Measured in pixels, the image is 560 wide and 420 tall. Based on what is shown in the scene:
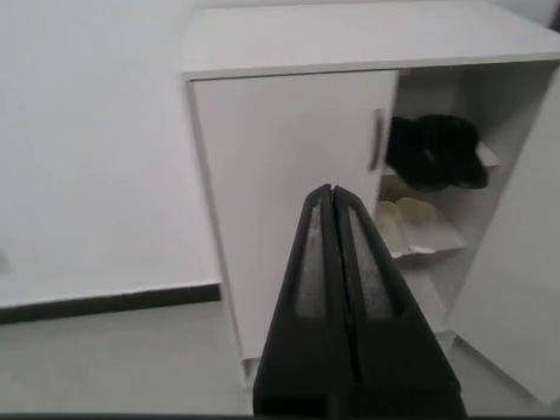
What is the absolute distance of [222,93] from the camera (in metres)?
0.394

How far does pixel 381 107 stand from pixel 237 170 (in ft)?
0.583

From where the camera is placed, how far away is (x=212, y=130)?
1.370ft

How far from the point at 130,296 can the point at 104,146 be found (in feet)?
1.319

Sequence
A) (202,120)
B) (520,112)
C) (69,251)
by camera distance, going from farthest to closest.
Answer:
(69,251), (520,112), (202,120)

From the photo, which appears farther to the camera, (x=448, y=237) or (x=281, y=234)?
(x=448, y=237)

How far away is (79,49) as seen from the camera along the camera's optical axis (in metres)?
0.591

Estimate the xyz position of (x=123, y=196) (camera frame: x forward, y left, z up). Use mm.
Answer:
(763, 301, 25)

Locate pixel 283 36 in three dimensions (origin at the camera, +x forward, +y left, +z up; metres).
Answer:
(0.455, -0.005, 0.202)

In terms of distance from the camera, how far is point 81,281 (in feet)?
2.946

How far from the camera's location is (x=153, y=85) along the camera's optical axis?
0.634 m

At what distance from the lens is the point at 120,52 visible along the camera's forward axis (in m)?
0.600

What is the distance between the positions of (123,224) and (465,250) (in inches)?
26.43

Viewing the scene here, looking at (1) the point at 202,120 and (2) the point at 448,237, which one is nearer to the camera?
(1) the point at 202,120

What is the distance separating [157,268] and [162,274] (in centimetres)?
2.3

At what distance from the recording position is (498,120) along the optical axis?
0.574 meters

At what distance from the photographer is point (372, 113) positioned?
43.2cm
